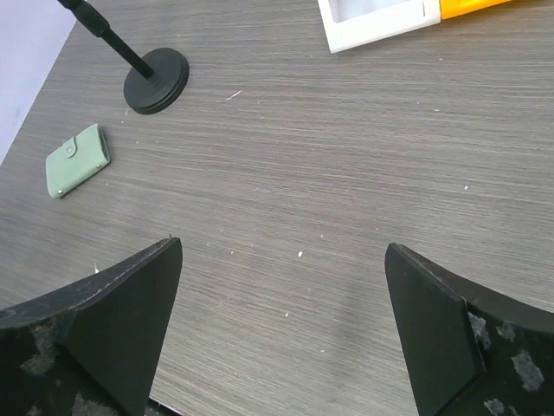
How wide is the closed card holder @ [78, 160], so I know how far to open the claw?
A: 1.5 cm B: 2.9 cm C: 11.0 cm D: 5.6 cm
C
